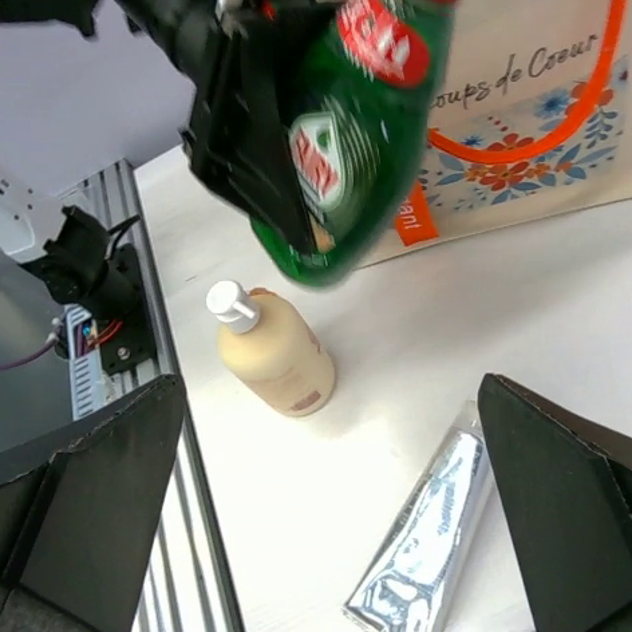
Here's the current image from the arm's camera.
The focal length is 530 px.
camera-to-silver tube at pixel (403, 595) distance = 39.5 centimeters
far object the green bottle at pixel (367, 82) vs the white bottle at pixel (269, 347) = the white bottle
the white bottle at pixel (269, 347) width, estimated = 7.3 centimeters
